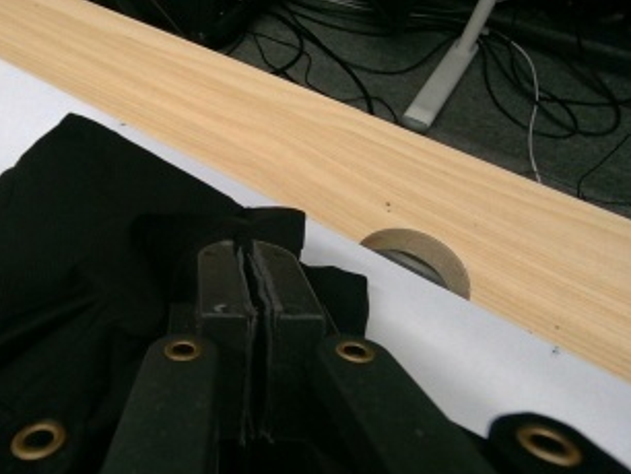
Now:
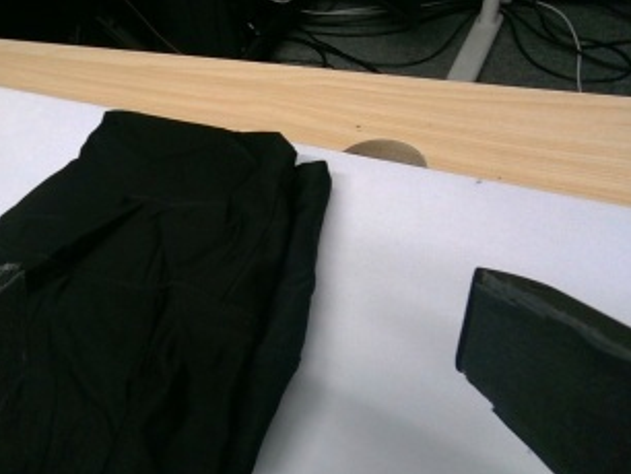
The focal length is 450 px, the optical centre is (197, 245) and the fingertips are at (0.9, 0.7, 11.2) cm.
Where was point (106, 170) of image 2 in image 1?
[53, 206]
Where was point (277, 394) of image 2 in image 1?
out of view
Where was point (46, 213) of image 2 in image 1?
out of view
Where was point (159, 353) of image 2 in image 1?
out of view
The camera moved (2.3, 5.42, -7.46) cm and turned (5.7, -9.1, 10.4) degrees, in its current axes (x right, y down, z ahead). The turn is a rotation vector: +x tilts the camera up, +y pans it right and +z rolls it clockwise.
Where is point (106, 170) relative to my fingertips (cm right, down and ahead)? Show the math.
Same point in image 1: (53, 206)
Lens distortion: small
With the camera's turn undone = (53, 206) rotated by (-5.7, 9.1, -10.4) degrees = (128, 271)
Parallax in y = 271 - 170 = 101 px
Pixels from centre = 271 - 245 = 26 px
Depth = (focal length * move down - pixels from centre * move ahead) / parallax = (450 * 5.42 - 26 * (-7.46)) / 101 = (2439 - (-193.96)) / 101 = 2632.96 / 101 = 26.1 cm
Right of the camera = (x - centre x) * depth / focal length = (106 - 197) * 26.1 / 450 = -5.3 cm
Down from the camera = (y - centre y) * depth / focal length = (170 - 245) * 26.1 / 450 = -4.3 cm
From the fingertips = (right, down, depth) - fingertips = (-5.3, -4.3, 26.1) - (0.9, 0.7, 11.2) = (-6.2, -5.0, 14.9) cm
Would the fingertips close on that exact spot? no
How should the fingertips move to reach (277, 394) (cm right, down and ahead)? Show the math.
Same point in image 1: out of view, so can't triangulate
Estimated depth: about 15.8 cm
Right of the camera = (x - centre x) * depth / focal length = (277 - 197) * 15.8 / 450 = 2.8 cm
Down from the camera = (y - centre y) * depth / focal length = (394 - 245) * 15.8 / 450 = 5.2 cm
From the fingertips = (right, down, depth) - fingertips = (2.8, 5.2, 15.8) - (0.9, 0.7, 11.2) = (1.9, 4.5, 4.6) cm
Would the fingertips close on that exact spot? no
